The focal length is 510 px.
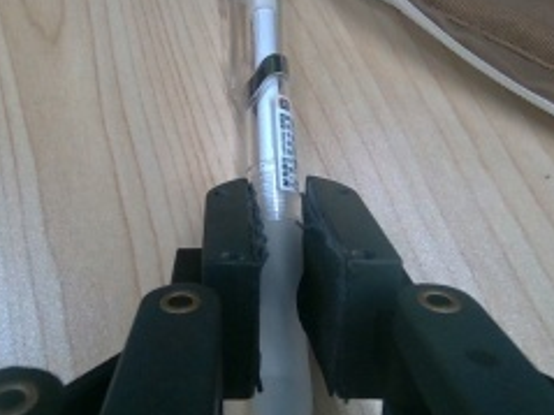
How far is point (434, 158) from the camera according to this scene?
0.402ft

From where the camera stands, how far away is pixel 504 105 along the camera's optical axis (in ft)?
0.422

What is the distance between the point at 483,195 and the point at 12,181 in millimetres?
111

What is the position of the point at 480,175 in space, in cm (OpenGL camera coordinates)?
(4.7, 0.8, -12.1)

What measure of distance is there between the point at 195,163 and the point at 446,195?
59 millimetres

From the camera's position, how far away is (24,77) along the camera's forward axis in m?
0.129

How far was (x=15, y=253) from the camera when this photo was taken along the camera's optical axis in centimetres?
11.1

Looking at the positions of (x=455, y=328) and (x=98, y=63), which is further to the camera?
(x=98, y=63)

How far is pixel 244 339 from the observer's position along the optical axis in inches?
2.84

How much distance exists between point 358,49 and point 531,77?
42mm

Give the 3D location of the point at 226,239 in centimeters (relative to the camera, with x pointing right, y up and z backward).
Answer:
(-0.8, -0.5, -7.6)

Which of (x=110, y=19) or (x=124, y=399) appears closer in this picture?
(x=124, y=399)

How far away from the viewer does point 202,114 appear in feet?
0.413

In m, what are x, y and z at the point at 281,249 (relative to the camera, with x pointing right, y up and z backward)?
(0.001, -0.007, -0.090)

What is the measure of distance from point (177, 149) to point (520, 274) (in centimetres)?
8.2

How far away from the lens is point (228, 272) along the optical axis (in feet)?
0.229

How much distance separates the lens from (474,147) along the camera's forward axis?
124 millimetres

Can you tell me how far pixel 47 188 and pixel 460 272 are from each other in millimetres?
96

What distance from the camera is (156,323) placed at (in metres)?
0.061

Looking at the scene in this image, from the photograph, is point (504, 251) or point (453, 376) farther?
point (504, 251)

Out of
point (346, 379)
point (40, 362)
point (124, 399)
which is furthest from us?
point (40, 362)

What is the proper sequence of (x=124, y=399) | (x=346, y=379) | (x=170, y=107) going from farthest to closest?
(x=170, y=107)
(x=346, y=379)
(x=124, y=399)
